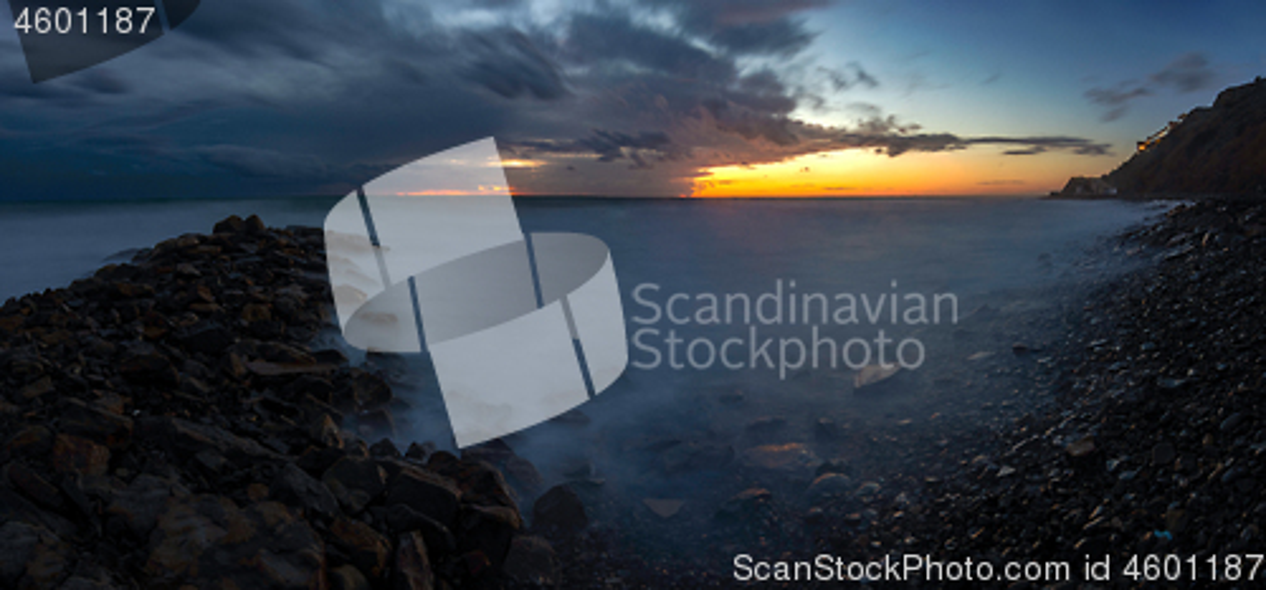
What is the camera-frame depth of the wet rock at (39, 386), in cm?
408.2
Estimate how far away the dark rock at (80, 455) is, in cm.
339.6
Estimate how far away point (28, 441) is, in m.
3.38
